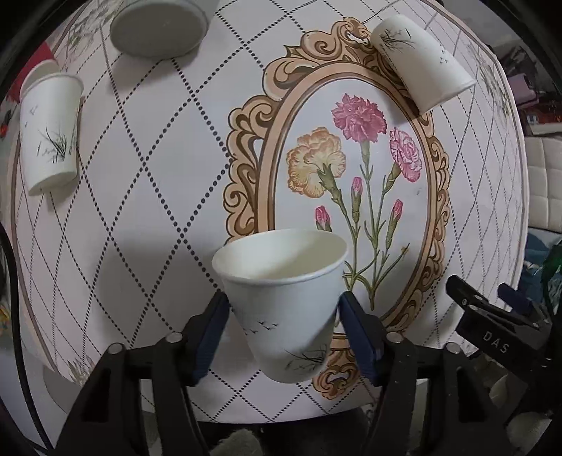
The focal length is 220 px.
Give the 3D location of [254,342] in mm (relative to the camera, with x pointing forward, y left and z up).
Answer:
(102, 15, -55)

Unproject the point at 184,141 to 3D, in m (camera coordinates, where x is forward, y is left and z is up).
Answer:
(0.132, 0.070, 0.069)

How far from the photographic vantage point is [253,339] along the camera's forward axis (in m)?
0.102

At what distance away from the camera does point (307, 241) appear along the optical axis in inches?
5.72

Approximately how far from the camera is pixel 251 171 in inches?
5.63

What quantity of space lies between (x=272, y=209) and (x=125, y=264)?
127 millimetres

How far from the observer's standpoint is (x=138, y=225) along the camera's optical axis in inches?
5.35

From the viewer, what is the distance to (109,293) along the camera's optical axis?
0.139 m

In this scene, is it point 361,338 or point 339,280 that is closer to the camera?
point 361,338

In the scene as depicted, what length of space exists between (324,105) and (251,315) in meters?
0.153

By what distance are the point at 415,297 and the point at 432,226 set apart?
7.3 cm

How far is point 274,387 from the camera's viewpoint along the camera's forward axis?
0.176 meters

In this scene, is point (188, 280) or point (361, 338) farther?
point (188, 280)

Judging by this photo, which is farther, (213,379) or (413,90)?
(213,379)

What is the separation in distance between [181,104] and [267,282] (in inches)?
5.66

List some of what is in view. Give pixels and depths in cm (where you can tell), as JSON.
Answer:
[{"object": "grey ribbed cup", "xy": [158, 27]}, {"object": "round table", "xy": [168, 218], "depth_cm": 13.9}, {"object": "white paper cup", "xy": [284, 301], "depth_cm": 8.6}]

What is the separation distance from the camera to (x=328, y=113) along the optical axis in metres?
0.144

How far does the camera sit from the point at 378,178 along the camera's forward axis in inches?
6.16
